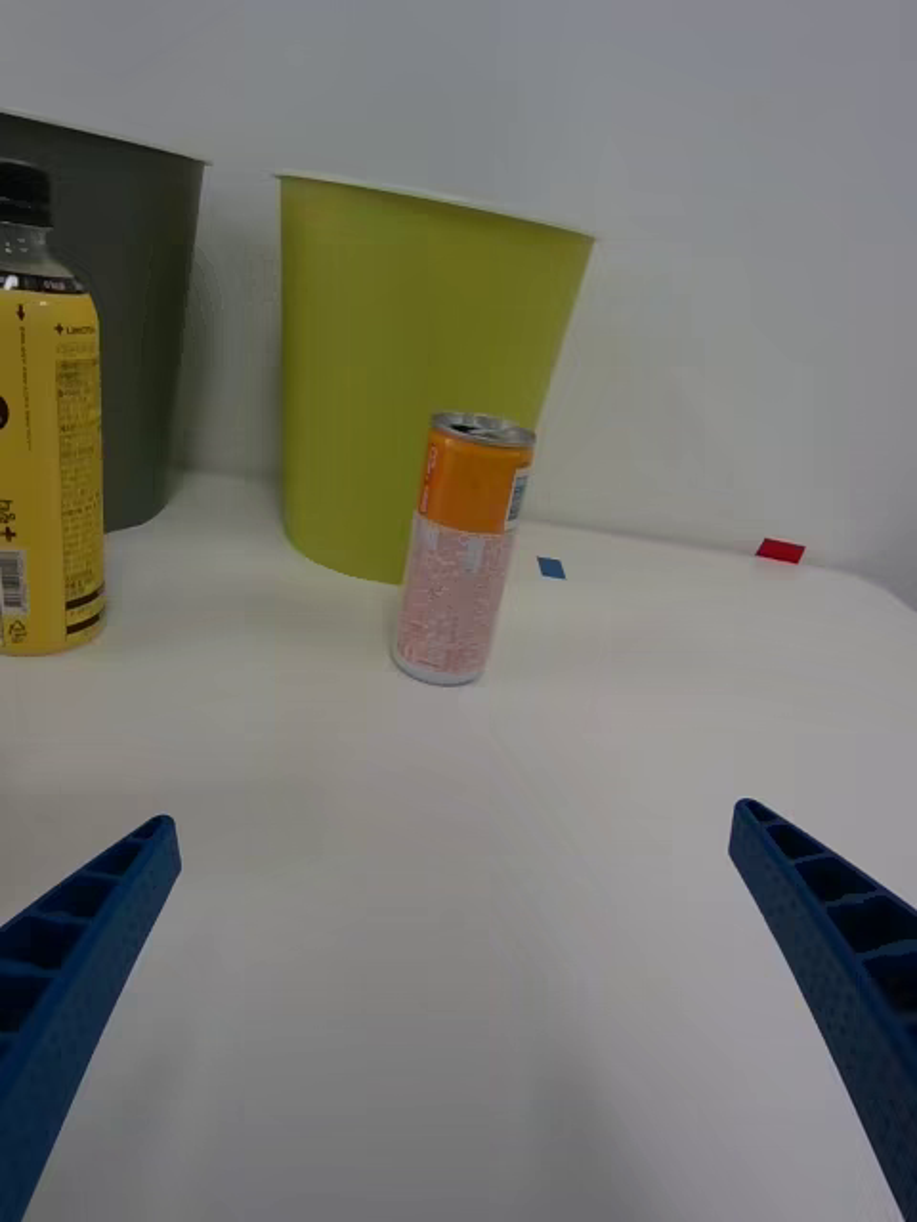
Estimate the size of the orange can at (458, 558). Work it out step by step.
Physical size: about 14.0 cm
Endpoints: (436, 685), (485, 416)
Size in pixels = sqrt((485 - 436)^2 + (685 - 416)^2) = 273 px
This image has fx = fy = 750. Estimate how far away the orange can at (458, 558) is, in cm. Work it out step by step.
Depth = focal length * physical size / size in pixels = 750 * 14.0 / 273 = 38.5 cm
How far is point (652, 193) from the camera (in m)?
0.544
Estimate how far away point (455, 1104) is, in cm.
20.5
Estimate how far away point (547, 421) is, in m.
0.628
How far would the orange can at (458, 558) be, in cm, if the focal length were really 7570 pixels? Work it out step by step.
Depth = focal length * physical size / size in pixels = 7570 * 14.0 / 273 = 388.2 cm
